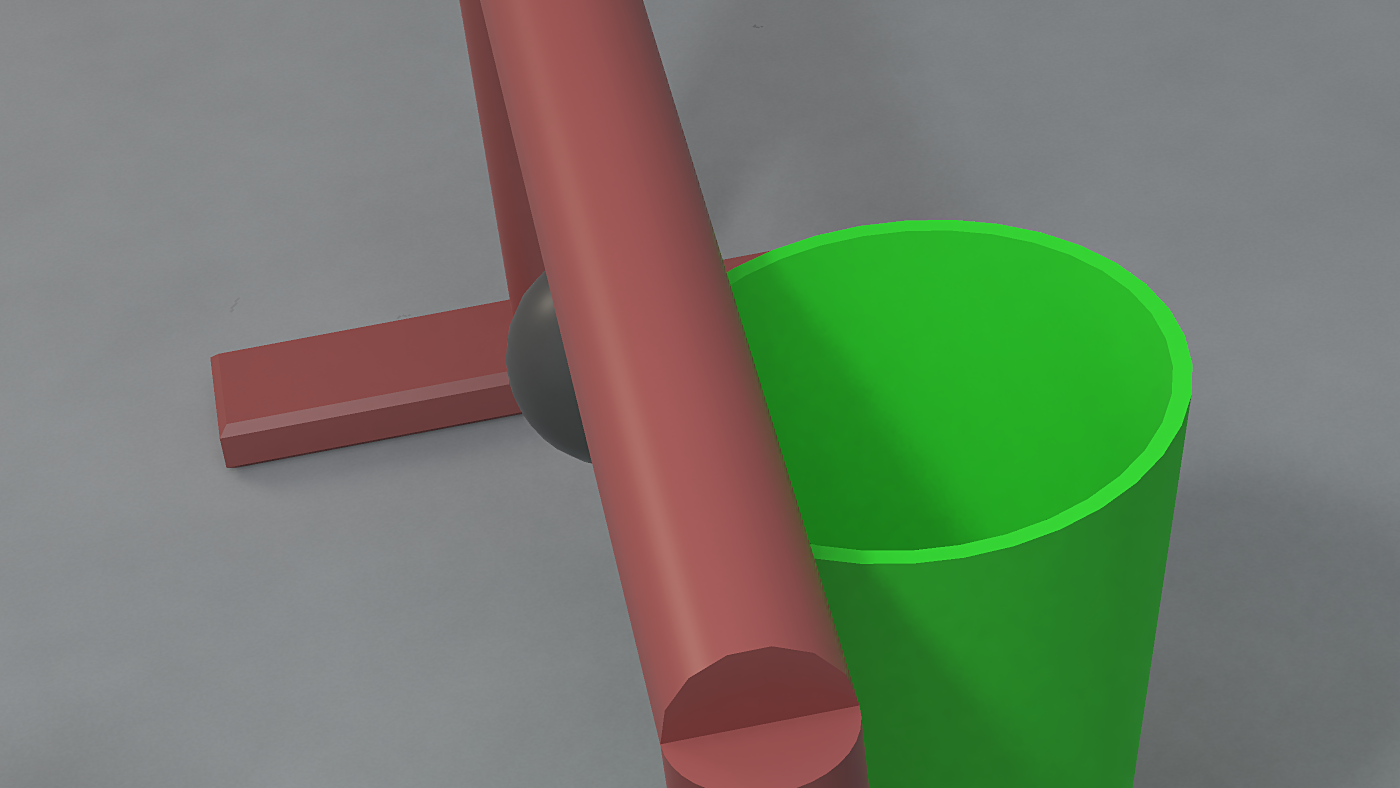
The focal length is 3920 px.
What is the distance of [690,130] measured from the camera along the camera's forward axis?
93.0cm

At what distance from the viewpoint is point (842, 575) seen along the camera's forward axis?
0.58 meters

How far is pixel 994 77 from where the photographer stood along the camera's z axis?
935 millimetres

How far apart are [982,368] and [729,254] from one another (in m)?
0.24

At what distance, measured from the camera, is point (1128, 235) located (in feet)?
2.88

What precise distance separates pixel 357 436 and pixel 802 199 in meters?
0.13

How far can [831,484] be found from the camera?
65.9 centimetres

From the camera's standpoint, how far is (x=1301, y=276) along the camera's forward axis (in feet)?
2.82

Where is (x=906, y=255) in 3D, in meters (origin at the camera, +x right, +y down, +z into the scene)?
(0.034, -0.023, 0.642)

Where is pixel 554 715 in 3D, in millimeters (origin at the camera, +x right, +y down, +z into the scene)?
(-29, 63, 771)

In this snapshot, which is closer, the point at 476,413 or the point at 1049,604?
the point at 1049,604

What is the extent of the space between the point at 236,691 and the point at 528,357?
13.2 cm

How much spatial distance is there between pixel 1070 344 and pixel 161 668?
24.0 cm

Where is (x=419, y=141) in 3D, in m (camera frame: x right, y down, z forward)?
(-0.067, -0.060, 0.939)

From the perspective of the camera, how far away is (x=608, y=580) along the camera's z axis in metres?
0.80

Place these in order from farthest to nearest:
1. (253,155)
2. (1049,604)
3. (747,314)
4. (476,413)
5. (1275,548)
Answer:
(253,155), (476,413), (1275,548), (747,314), (1049,604)

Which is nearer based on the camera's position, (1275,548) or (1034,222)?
(1275,548)

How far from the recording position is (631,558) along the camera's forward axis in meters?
0.54

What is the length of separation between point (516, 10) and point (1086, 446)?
119 mm

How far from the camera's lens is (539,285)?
27.45 inches

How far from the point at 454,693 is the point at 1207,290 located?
196 millimetres

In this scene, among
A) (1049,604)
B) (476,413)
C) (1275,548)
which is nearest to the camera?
(1049,604)
